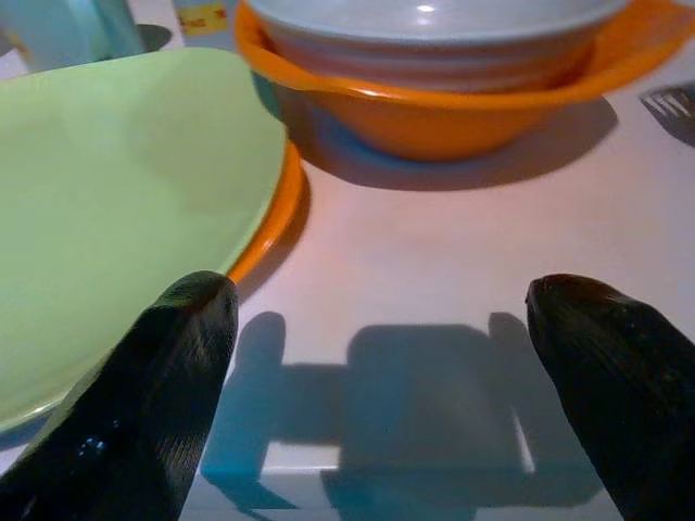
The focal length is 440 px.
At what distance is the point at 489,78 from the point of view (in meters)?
0.134

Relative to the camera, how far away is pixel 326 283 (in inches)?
6.08

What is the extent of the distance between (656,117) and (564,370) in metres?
0.201

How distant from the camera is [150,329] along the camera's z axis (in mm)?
71

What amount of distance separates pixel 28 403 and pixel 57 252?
0.230 feet

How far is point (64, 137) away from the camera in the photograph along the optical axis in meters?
0.216

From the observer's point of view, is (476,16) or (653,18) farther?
(476,16)

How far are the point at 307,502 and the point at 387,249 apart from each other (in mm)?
88

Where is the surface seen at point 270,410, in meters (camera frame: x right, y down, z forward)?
(-0.021, 0.043, 0.124)

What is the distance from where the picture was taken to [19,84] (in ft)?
0.768

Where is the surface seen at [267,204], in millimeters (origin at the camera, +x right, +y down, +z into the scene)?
(-27, -18, 152)

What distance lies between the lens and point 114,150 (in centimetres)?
20.5

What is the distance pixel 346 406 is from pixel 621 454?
0.230ft

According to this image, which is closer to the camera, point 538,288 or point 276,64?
point 538,288

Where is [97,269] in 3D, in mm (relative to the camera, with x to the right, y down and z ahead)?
(-86, 4, 152)

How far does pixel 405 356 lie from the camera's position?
13.4 cm

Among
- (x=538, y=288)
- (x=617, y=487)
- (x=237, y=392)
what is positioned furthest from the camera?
(x=237, y=392)

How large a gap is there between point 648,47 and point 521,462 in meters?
0.146

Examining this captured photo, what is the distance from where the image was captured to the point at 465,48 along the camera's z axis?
0.123 metres

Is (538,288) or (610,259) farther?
(610,259)

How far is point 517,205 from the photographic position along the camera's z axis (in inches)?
7.08

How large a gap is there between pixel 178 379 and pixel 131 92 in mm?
213

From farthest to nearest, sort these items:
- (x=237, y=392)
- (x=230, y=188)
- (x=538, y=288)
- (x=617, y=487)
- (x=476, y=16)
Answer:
1. (x=476, y=16)
2. (x=230, y=188)
3. (x=237, y=392)
4. (x=538, y=288)
5. (x=617, y=487)
